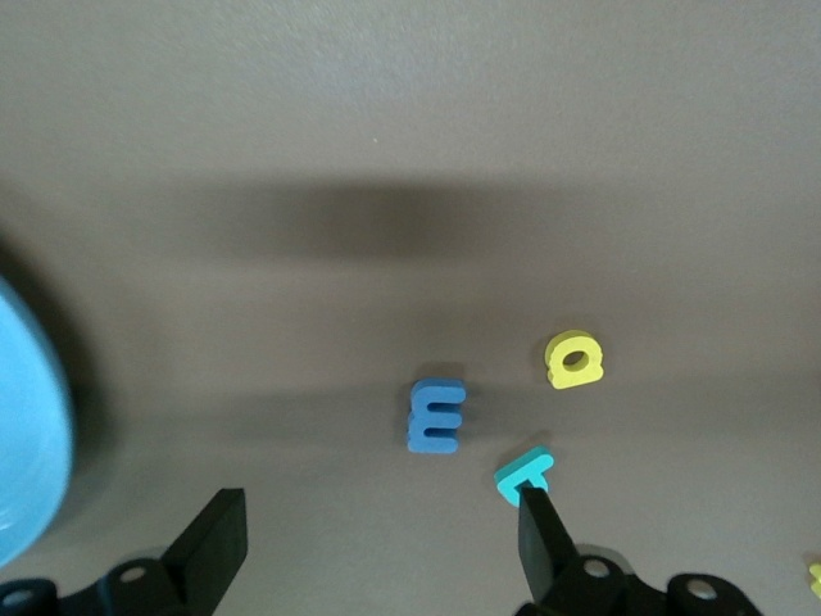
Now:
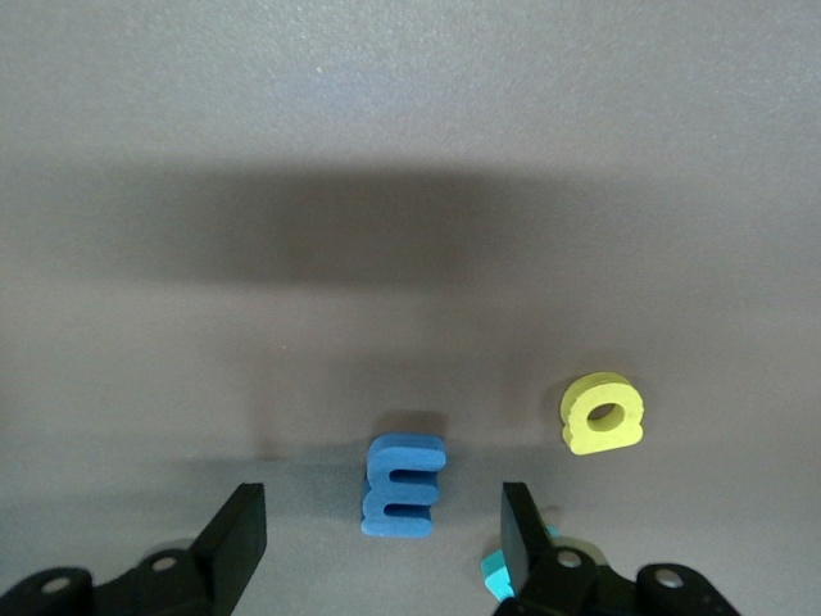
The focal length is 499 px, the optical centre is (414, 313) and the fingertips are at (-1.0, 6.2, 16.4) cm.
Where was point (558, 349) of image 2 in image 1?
[541, 313]
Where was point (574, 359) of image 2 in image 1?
[552, 320]
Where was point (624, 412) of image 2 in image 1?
[588, 357]
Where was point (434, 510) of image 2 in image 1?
[459, 432]
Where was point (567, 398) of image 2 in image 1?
[549, 348]
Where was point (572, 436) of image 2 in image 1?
[553, 376]
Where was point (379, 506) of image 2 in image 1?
[420, 430]
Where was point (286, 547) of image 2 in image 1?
[353, 463]
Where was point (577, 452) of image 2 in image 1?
[557, 387]
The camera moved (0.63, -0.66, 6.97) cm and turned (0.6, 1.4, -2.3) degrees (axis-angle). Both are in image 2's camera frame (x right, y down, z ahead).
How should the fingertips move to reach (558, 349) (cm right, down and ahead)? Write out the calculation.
In image 1: (541, 313)
Lens distortion: small
With the camera's turn undone = (541, 313) rotated by (-0.6, -1.4, 2.3) degrees = (528, 323)
Disparity in x = 528 − 558 = -30 px
Pixels from centre = 528 − 414 = 114 px
Depth = (focal length × move right − pixels from centre × move ahead) ÷ disparity = (499 × 0.63 − 114 × 6.97) ÷ (-30) = (314.37 − 794.58) ÷ (-30) = -480.21 ÷ (-30) = 16.0 cm
Right of the camera = (x − centre x) × depth ÷ focal length = (558 − 414) × 16.0 ÷ 499 = 4.6 cm
Down from the camera = (y − centre y) × depth ÷ focal length = (349 − 313) × 16.0 ÷ 499 = 1.2 cm
Offset = (right, down, depth) − fingertips = (4.6, 1.2, 16.0) − (-1.0, 6.2, 16.4) = (5.6, -5.0, -0.4) cm
Between the fingers? no
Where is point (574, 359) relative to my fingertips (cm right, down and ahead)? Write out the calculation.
In image 1: (552, 320)
Lens distortion: small
With the camera's turn undone = (552, 320) rotated by (-0.6, -1.4, 2.3) degrees = (539, 330)
Disparity in x = 539 − 574 = -35 px
Pixels from centre = 539 − 414 = 125 px
Depth = (focal length × move right − pixels from centre × move ahead) ÷ disparity = (499 × 0.63 − 125 × 6.97) ÷ (-35) = (314.37 − 871.25) ÷ (-35) = -556.88 ÷ (-35) = 15.9 cm
Right of the camera = (x − centre x) × depth ÷ focal length = (574 − 414) × 15.9 ÷ 499 = 5.1 cm
Down from the camera = (y − centre y) × depth ÷ focal length = (359 − 313) × 15.9 ÷ 499 = 1.5 cm
Offset = (right, down, depth) − fingertips = (5.1, 1.5, 15.9) − (-1.0, 6.2, 16.4) = (6.1, -4.7, -0.5) cm
Between the fingers? no
